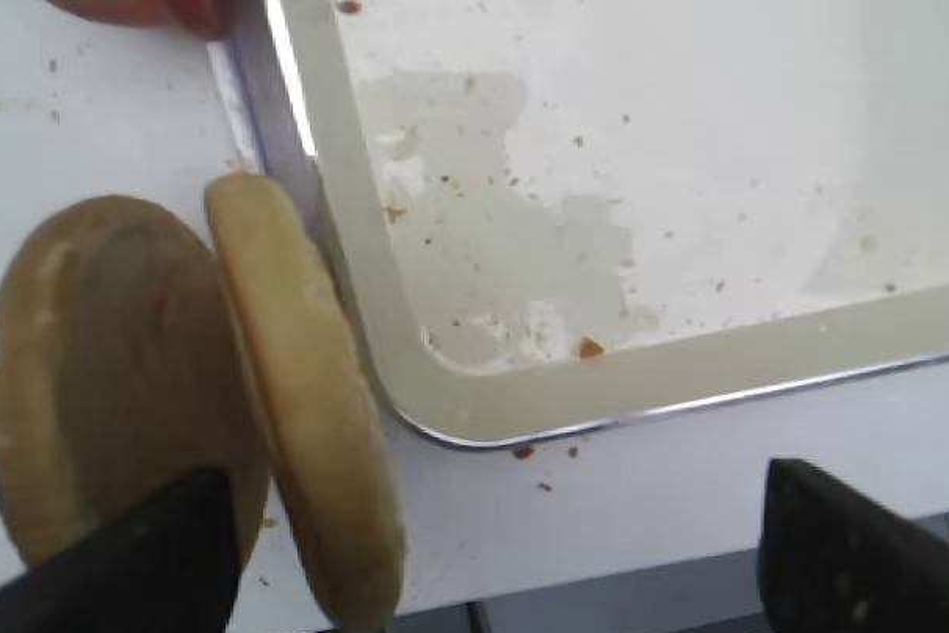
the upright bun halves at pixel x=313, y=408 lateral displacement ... 1.1 inches to the left
